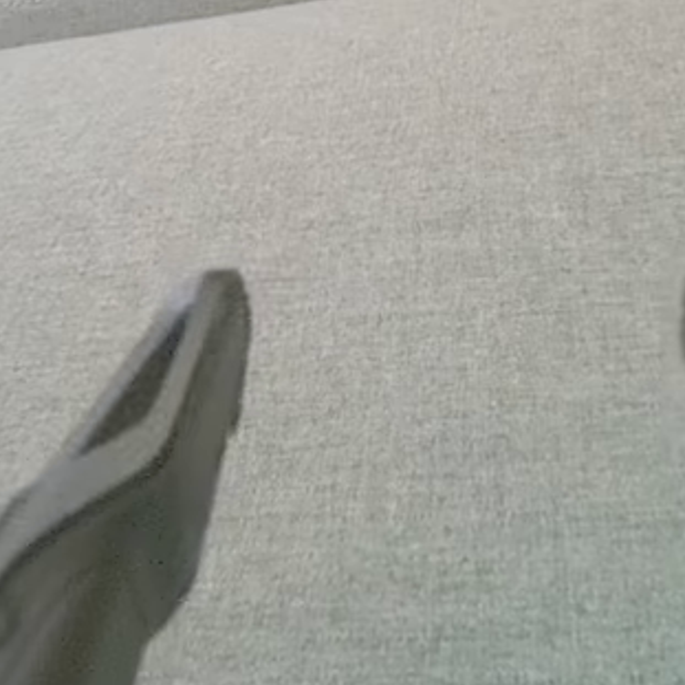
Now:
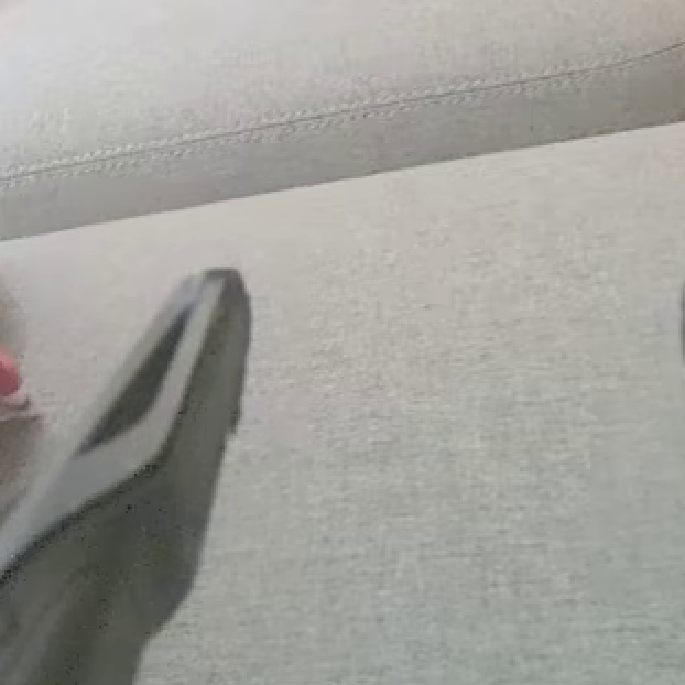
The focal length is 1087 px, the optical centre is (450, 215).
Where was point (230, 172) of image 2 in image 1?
out of view
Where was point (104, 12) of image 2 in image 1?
out of view
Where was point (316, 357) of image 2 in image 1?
[377, 137]
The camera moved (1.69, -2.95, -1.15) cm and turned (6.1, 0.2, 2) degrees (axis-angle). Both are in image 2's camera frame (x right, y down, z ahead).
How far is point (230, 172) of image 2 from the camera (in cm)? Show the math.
In image 1: out of view, so can't triangulate
Depth ≈ 59.8 cm
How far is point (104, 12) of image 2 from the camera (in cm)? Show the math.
In image 1: out of view, so can't triangulate
Depth ≈ 74.4 cm
